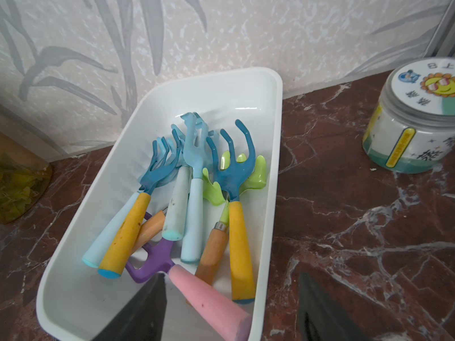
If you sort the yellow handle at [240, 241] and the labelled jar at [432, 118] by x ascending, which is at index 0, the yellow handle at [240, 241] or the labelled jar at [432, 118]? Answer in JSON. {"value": "the yellow handle"}
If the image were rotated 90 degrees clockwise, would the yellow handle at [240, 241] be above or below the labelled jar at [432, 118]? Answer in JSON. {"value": "above"}
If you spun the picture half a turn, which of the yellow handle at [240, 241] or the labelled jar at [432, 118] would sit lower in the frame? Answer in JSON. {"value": "the labelled jar"}
